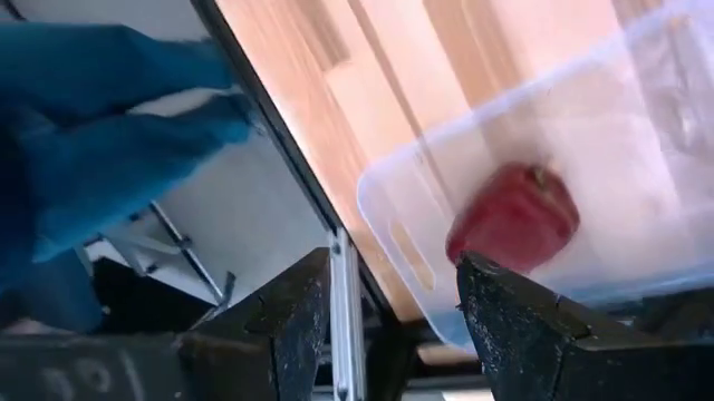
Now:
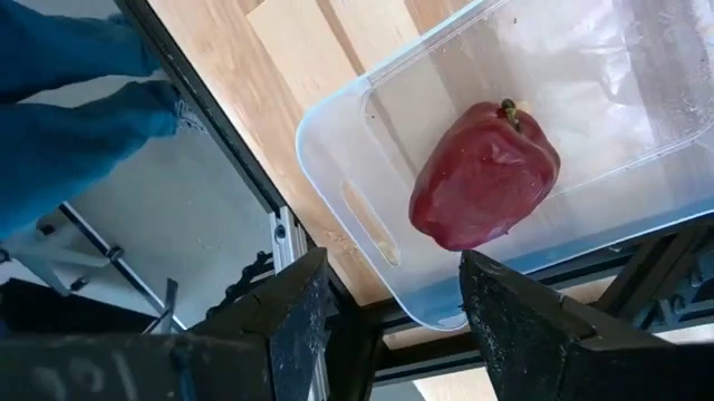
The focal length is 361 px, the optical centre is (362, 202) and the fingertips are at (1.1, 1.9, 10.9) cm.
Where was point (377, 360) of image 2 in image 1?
[411, 371]
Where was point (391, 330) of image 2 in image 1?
[424, 345]
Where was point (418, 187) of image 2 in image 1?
[455, 227]
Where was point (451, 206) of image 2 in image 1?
[480, 247]
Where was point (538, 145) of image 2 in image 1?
[558, 204]
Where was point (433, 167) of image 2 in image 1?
[468, 213]
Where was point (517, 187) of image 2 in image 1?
[537, 237]
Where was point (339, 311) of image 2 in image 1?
[382, 324]
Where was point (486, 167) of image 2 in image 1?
[512, 219]
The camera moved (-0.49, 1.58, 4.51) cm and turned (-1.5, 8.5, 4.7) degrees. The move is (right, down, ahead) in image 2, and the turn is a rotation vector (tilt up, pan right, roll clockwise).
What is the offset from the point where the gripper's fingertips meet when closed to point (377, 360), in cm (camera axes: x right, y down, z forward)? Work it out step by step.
Same point in image 1: (411, 371)
Lens distortion: small
With the camera's turn undone = (411, 371) rotated by (1.5, -8.5, -4.7) degrees = (370, 355)
Shift in x = 370 − 377 = -7 px, too small to triangulate
Estimated depth ≈ 26.7 cm
Right of the camera = (x − centre x) × depth / focal length = (377 − 362) × 26.7 / 361 = 1.1 cm
Down from the camera = (y − centre y) × depth / focal length = (360 − 202) × 26.7 / 361 = 11.7 cm
Offset = (right, down, depth) − fingertips = (1.1, 11.7, 26.7) − (1.1, 1.9, 10.9) = (0.0, 9.8, 15.8) cm
If I closed now, would that point be between the fingertips? no
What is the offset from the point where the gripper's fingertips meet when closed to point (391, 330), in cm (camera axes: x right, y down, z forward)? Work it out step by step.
Same point in image 1: (424, 345)
Lens distortion: small, but the parallax is too slight for a reliable depth
Estimated depth ≈ 29.9 cm
Right of the camera = (x − centre x) × depth / focal length = (391 − 362) × 29.9 / 361 = 2.4 cm
Down from the camera = (y − centre y) × depth / focal length = (330 − 202) × 29.9 / 361 = 10.6 cm
Offset = (right, down, depth) − fingertips = (2.4, 10.6, 29.9) − (1.1, 1.9, 10.9) = (1.3, 8.7, 19.0) cm
If I closed now, would that point be between the fingertips? no
